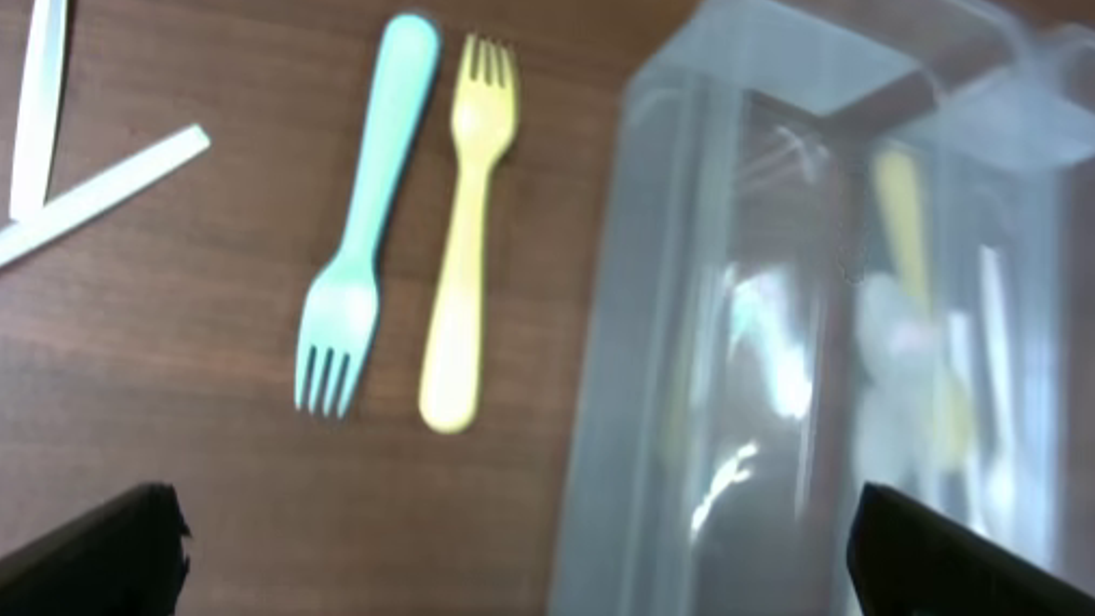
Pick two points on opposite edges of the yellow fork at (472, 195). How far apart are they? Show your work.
Actual size ≈ 16.0 cm
Opposite edges: (440, 430), (494, 45)
Size in pixels = √((494 - 440)² + (430 - 45)²) = 389 px
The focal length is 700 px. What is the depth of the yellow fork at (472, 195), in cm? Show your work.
Distance = focal length · actual size / size in pixels = 700 · 16.0 / 389 = 28.8 cm
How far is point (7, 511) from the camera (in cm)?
21.8
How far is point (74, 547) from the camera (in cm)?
7.3
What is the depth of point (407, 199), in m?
0.275
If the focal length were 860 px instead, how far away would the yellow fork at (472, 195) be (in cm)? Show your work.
Distance = focal length · actual size / size in pixels = 860 · 16.0 / 389 = 35.4 cm
